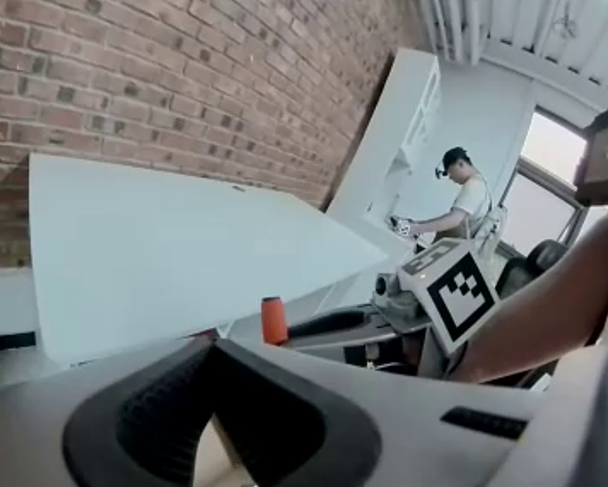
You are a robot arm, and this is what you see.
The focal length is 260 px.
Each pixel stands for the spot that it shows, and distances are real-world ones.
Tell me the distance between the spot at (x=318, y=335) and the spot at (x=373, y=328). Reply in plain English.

The 3D distance between the spot at (x=318, y=335) and the spot at (x=373, y=328) comes to 4.7 centimetres.

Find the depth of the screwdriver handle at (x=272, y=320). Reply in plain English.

Judging by eye, the screwdriver handle at (x=272, y=320) is 23.8 centimetres from the camera.

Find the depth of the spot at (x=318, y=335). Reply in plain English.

In camera coordinates, the spot at (x=318, y=335) has a depth of 23.3 centimetres.

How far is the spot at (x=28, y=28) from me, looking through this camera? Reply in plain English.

The depth of the spot at (x=28, y=28) is 22.5 centimetres.

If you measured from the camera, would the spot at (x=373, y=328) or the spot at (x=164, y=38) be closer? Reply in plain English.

In the depth comparison of the spot at (x=373, y=328) and the spot at (x=164, y=38), the closer one is the spot at (x=373, y=328).

